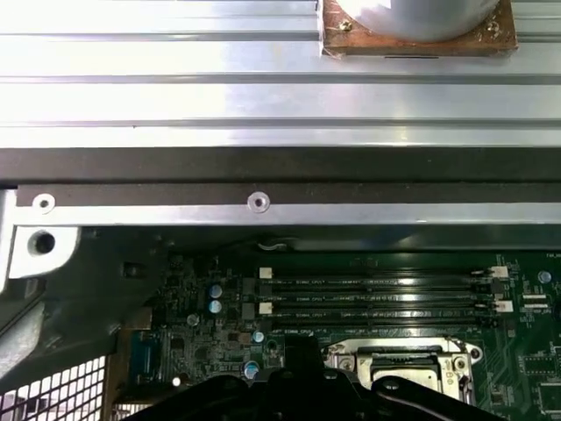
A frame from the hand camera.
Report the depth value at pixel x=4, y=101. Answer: ~0.269 m
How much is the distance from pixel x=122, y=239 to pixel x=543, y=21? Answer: ~0.362 m
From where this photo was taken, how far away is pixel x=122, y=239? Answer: ~0.131 m
